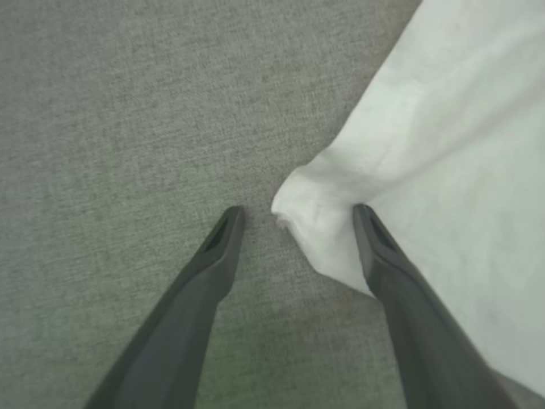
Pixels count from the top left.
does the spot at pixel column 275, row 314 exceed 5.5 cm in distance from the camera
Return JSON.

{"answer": true}

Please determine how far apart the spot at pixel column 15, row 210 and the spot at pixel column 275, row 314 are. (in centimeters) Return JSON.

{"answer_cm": 10.7}

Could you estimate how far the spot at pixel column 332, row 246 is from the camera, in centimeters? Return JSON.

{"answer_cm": 9.7}

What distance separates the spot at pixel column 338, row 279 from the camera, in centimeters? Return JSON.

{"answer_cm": 9.5}

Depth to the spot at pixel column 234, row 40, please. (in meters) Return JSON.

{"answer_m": 0.102}

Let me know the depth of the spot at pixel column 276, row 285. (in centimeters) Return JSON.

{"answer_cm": 9.7}

